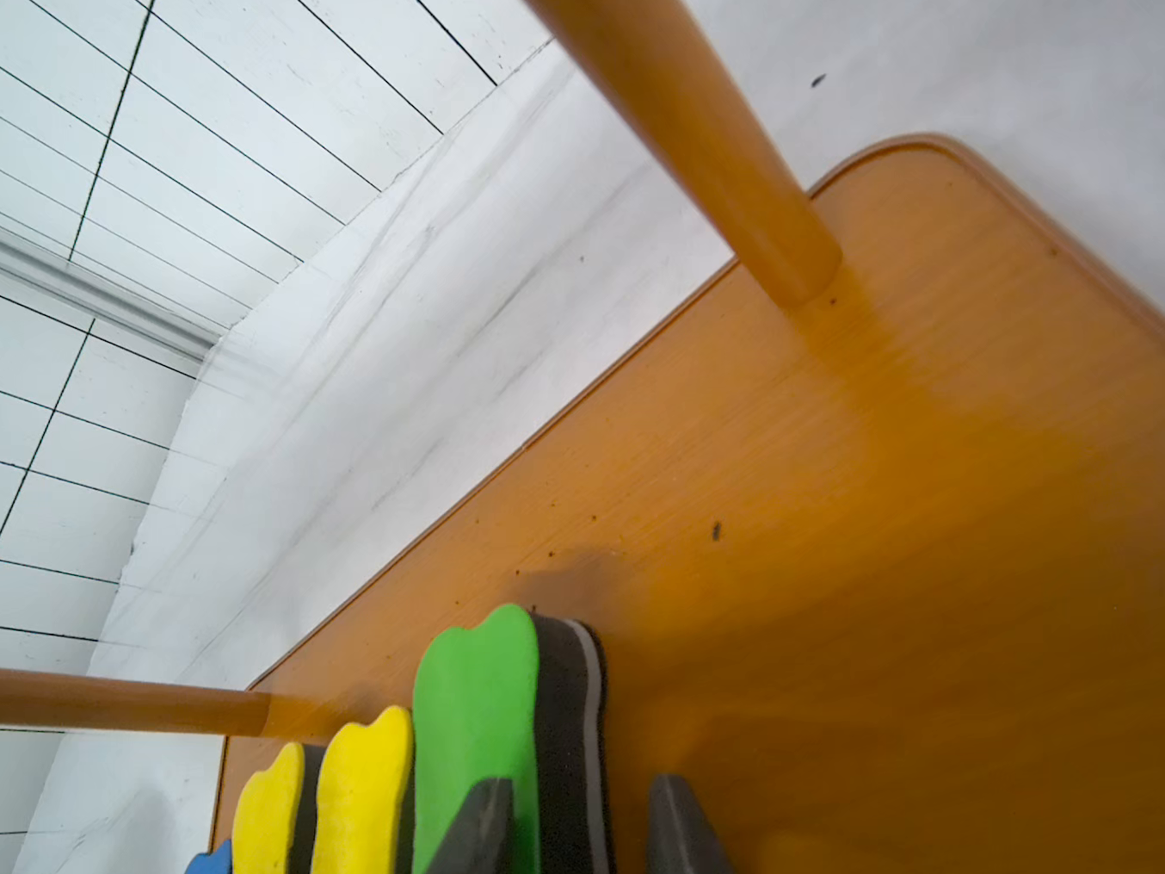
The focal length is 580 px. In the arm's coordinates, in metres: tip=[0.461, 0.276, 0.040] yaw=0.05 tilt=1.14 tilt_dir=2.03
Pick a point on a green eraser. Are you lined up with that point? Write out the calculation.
Green eraser: at (472, 723)
Going straight down, the gripper lands at: (584, 810)
Offset right in the image ≈ -0.019 m
Offset up in the image ≈ 0.014 m
Image right, in the arm's axes = (cos(yaw), sin(yaw)) = (cos(0.05), sin(0.05)) = (0.999, 0.050)
Image up, in the arm's axes = (-sin(yaw), cos(yaw)) = (-0.050, 0.999)
Move = offset right · image right + offset up · image up = -0.019 · (0.999, 0.050) + 0.014 · (-0.050, 0.999) = (-0.020, 0.013) m
Target = tip + move = (0.461, 0.276) + (-0.020, 0.013) = (0.441, 0.289) m
Length of the move = √((-0.020)² + 0.013²) = 0.024 m
Lined up (within 0.02 m)? 0.024 ≥ 0.02, so no
